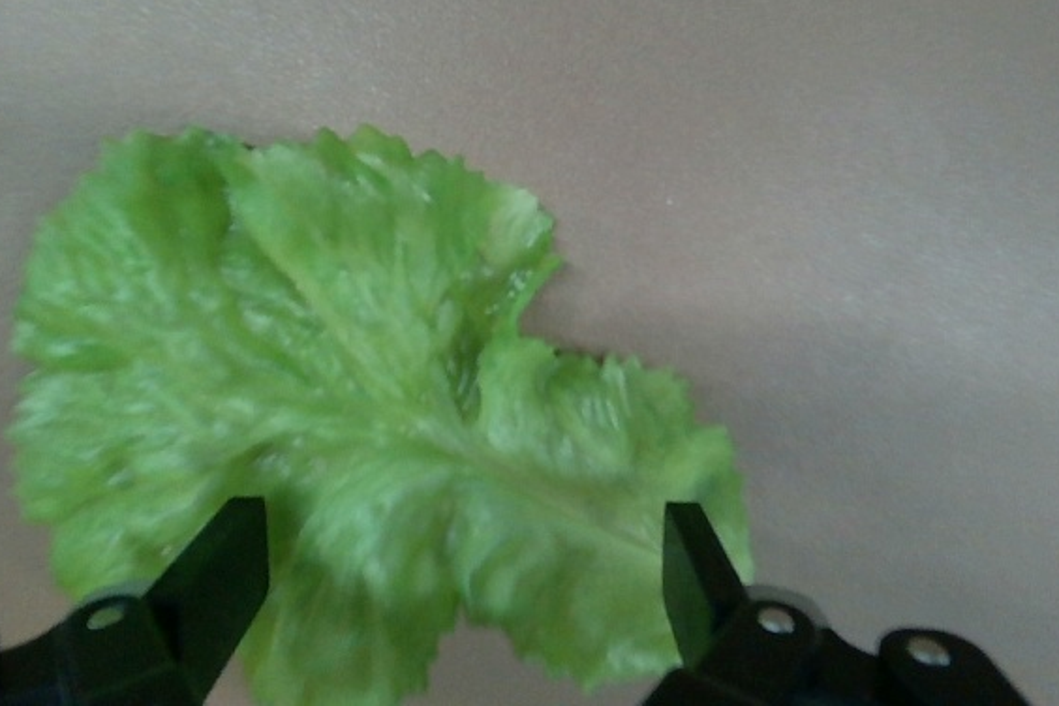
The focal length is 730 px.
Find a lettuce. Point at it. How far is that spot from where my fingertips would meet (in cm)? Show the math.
Where the fingertips would meet: pixel (471, 523), depth: about 16.4 cm
Lettuce: pixel (278, 322), depth: about 14.6 cm
Forward = object depth - fingertip depth = 14.6 - 16.4 = -1.8 cm
Right of the fingertips: about -3.8 cm
Down from the fingertips: about -4.7 cm
Straight-line distance = sqrt(forward^2 + right^2 + down^2) = sqrt((-1.8)^2 + (-3.8)^2 + (-4.7)^2) = 6.3 cm
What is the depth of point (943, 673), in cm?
9.3
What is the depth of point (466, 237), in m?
0.144
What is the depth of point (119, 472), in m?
0.150
